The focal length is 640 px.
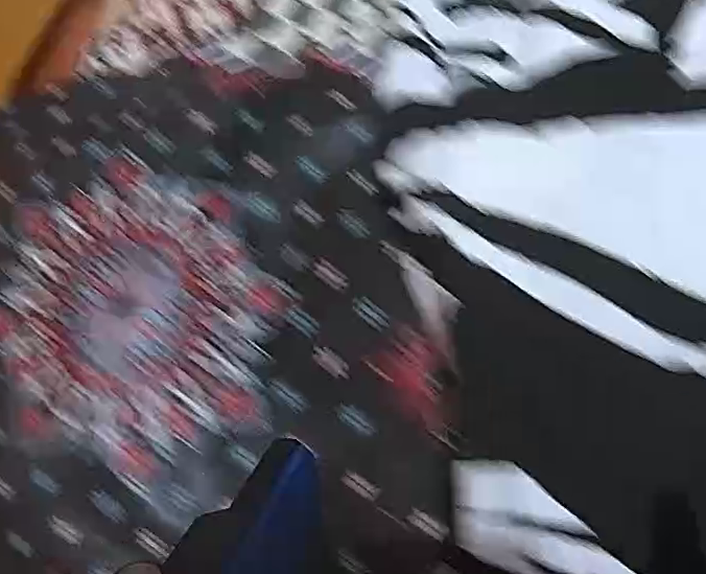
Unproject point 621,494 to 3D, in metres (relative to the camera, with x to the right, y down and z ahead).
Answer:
(0.068, 0.055, 0.151)

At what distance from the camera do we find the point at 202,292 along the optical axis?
21.4 cm

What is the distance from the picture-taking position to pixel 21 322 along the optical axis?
0.205 metres

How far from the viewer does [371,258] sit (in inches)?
8.46

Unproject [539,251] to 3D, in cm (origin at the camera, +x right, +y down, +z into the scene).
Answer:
(5.5, -1.1, 18.5)

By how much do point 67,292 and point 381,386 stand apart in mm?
113

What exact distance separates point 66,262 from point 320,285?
9.2cm

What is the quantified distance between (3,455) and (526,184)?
0.198m

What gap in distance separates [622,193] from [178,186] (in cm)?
15.3

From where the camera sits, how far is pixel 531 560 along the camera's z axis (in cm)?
14.8

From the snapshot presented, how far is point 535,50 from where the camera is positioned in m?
0.225

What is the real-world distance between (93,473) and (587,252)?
17.0 centimetres

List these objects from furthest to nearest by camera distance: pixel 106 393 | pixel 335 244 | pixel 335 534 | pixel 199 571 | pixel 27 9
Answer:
pixel 27 9, pixel 335 244, pixel 106 393, pixel 335 534, pixel 199 571

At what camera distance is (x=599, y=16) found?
22.5 cm

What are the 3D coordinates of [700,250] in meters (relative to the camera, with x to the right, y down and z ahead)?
(0.106, -0.011, 0.176)

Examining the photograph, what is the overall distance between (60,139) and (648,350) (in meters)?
0.226

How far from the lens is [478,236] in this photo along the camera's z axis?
7.43 inches

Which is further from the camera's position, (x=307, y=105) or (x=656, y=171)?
(x=307, y=105)

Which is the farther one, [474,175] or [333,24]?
[333,24]

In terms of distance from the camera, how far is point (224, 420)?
198mm

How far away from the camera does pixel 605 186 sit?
0.628ft

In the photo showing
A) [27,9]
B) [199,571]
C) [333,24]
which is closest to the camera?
[199,571]

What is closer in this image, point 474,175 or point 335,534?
point 335,534
